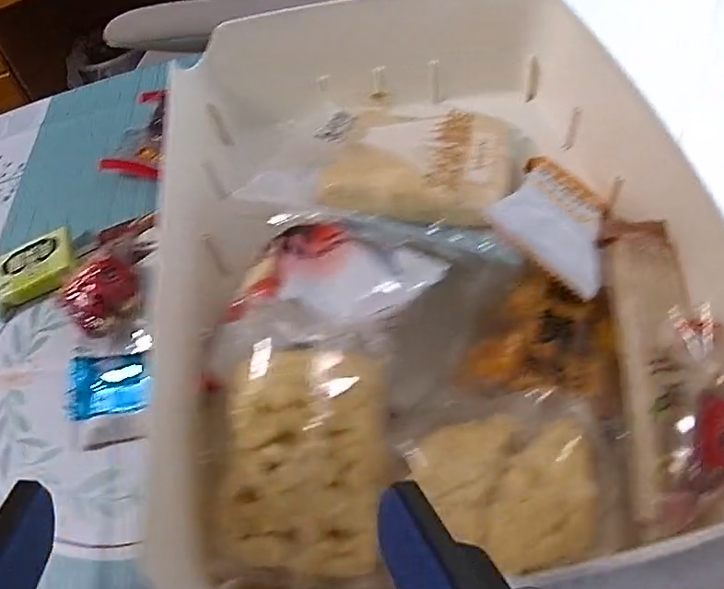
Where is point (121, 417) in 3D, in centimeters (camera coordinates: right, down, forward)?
(-12.5, 6.5, 27.1)

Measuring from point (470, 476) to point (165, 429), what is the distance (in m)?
0.112

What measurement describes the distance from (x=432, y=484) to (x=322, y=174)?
0.511 ft

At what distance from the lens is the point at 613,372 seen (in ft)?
0.726

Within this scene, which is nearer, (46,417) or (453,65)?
(46,417)

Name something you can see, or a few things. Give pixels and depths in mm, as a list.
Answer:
- snack box [596,129]: 313 mm

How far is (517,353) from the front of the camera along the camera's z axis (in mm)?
234

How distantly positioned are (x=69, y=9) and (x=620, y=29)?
59.89 inches

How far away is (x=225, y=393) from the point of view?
21.1 centimetres

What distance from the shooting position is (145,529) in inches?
6.10

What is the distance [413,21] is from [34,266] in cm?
29.2

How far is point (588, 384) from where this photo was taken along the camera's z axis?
222mm

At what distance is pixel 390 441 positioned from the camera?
20.8 centimetres

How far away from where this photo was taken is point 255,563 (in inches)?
7.47

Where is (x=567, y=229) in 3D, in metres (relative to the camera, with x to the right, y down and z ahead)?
(0.089, -0.028, 0.229)

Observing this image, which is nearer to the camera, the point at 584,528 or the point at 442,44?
the point at 584,528

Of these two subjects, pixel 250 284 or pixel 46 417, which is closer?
pixel 250 284

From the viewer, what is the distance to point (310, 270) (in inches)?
9.19
